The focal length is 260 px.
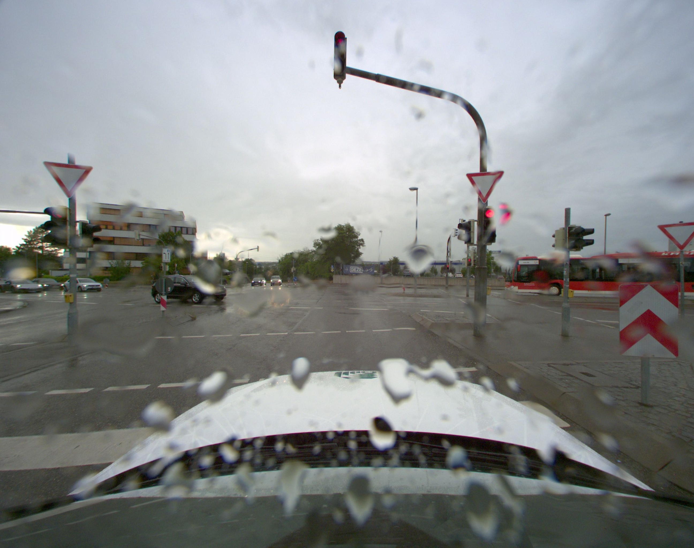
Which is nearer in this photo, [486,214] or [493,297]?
[486,214]

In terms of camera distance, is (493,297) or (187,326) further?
(493,297)

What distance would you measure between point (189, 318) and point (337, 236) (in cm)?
3853

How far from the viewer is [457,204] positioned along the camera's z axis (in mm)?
6488

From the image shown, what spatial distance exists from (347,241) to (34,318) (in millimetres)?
40041

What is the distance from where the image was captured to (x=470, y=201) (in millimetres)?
6363

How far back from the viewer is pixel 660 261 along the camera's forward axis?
62.6ft

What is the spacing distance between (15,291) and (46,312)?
74.2 ft

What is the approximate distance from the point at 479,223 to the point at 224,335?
699 centimetres

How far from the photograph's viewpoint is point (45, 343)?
20.0ft

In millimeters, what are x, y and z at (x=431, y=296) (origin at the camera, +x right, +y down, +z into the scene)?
(5572, 1629, 18216)

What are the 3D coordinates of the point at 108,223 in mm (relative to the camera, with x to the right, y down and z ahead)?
(-51277, -10171, 54666)

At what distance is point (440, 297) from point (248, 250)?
34.2 metres

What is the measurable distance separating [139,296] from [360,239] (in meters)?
44.1

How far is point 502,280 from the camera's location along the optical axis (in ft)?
104

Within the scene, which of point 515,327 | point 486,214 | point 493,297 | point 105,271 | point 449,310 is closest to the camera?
point 486,214

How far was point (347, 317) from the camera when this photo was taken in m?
9.32

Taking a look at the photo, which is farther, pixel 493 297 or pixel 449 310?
pixel 493 297

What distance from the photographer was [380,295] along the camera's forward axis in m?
20.3

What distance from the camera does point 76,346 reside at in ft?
18.9

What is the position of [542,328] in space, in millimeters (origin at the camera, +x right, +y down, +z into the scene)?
(5421, 1591, 7388)

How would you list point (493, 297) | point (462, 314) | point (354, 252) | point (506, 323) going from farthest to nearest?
1. point (354, 252)
2. point (493, 297)
3. point (462, 314)
4. point (506, 323)

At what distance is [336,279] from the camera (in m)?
46.8
